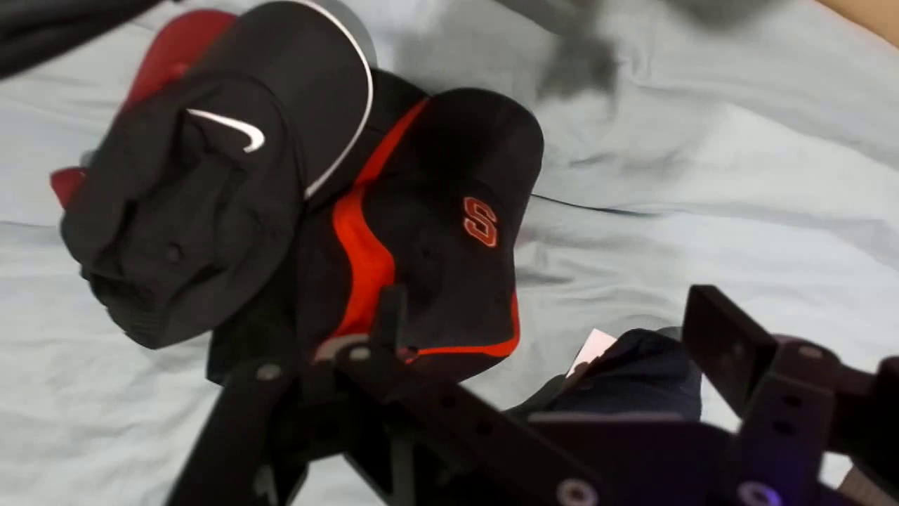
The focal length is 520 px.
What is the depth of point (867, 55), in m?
0.426
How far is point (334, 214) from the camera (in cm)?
38.4
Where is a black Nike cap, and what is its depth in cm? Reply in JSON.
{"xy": [216, 153], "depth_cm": 36.1}
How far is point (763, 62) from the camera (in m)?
0.426
